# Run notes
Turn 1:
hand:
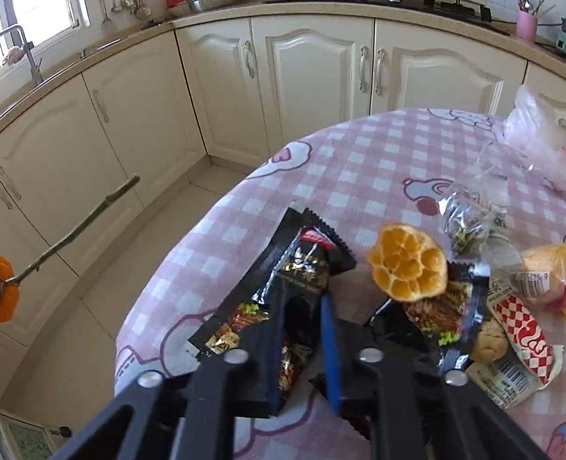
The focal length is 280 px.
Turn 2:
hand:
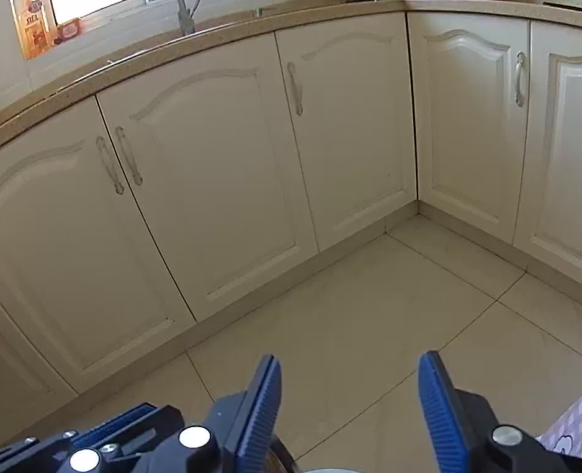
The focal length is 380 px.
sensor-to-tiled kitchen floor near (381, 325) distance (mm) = 998
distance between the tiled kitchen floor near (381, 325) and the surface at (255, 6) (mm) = 1226
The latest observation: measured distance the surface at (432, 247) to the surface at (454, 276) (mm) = 157
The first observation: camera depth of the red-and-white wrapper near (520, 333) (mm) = 89
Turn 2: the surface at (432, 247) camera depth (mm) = 1211
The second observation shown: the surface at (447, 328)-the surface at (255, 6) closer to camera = surface at (447, 328)
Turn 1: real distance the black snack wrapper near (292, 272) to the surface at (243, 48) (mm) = 953
